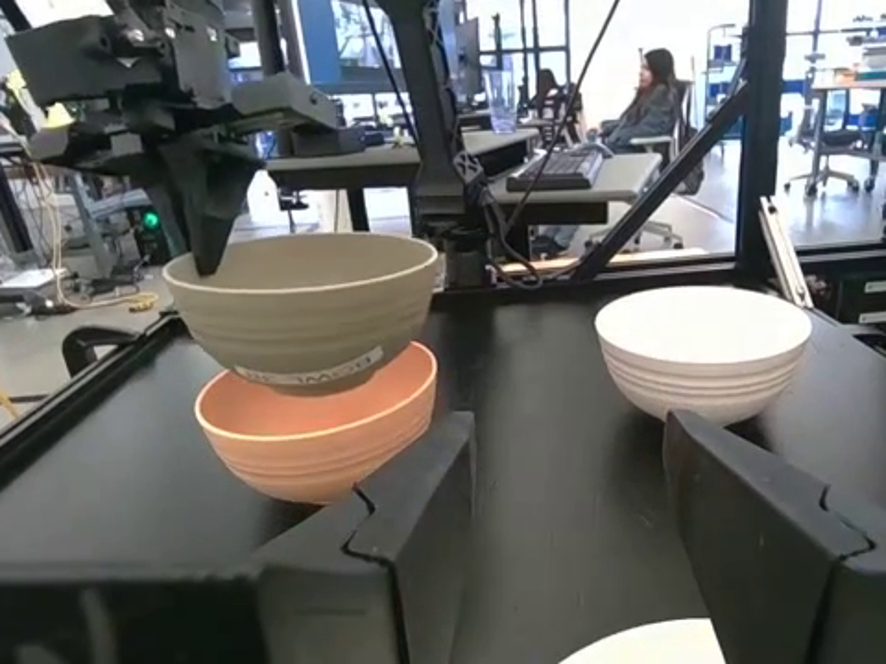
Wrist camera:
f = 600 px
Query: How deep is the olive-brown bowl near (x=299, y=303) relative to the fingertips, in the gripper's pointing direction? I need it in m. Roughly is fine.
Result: Approximately 0.17 m.
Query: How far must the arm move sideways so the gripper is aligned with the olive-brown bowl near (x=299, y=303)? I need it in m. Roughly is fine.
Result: Should be 0.11 m left.
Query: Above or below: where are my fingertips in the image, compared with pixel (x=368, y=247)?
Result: The fingertips appear below pixel (x=368, y=247) in the image.
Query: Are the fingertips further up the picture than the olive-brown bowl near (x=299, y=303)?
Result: No.
